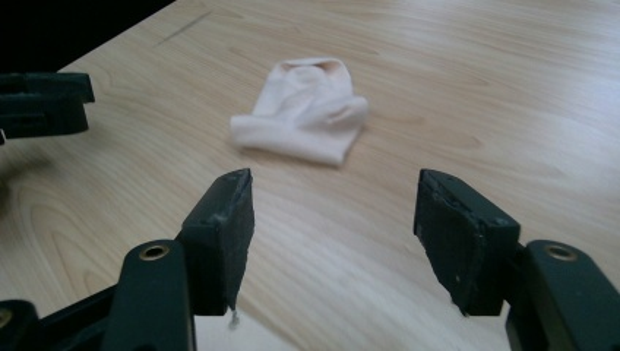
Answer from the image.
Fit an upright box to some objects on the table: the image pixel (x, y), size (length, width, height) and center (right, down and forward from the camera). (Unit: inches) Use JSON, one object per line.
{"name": "white cloth", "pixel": [306, 108], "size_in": [4.1, 3.6, 0.9], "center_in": [0.0, -2.3, 9.7]}

